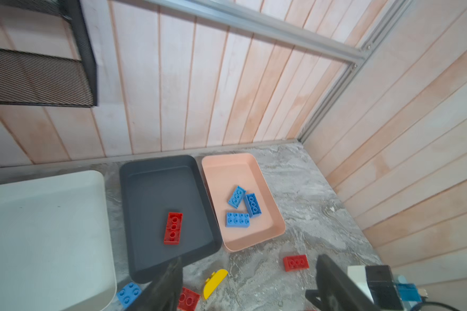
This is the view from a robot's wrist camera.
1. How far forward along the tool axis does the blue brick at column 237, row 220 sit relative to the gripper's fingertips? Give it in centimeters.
30
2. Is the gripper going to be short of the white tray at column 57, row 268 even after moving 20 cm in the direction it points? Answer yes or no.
No
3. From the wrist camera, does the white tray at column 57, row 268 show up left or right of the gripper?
left
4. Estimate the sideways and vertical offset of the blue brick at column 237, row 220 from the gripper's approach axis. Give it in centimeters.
left: 3 and down: 25
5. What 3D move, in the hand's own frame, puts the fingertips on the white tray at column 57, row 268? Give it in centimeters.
left: 35, down: 22 and forward: 15
